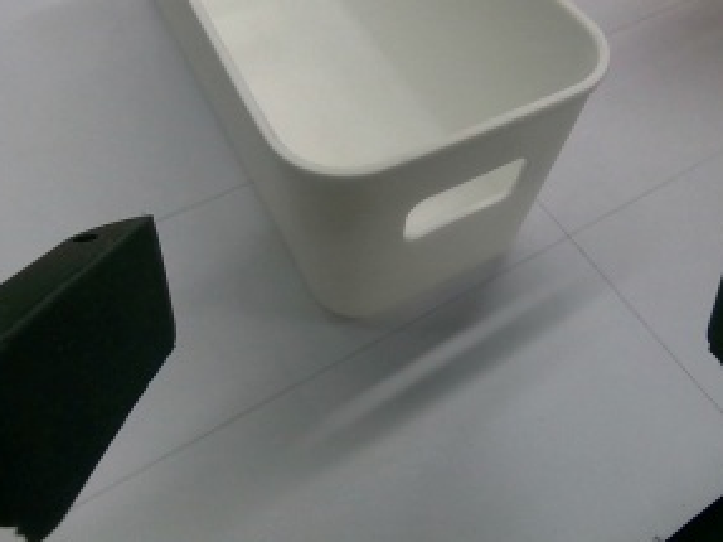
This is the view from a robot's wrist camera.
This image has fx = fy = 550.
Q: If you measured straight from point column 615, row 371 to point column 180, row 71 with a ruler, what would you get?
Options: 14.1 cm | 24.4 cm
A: 24.4 cm
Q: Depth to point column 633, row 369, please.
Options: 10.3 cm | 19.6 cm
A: 19.6 cm
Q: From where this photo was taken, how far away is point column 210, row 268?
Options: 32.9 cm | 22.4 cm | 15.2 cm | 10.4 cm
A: 22.4 cm
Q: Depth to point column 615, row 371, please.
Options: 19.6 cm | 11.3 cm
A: 19.6 cm
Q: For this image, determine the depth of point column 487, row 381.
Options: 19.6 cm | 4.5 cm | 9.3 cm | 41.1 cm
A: 19.6 cm
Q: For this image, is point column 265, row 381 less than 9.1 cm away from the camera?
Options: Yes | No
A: No
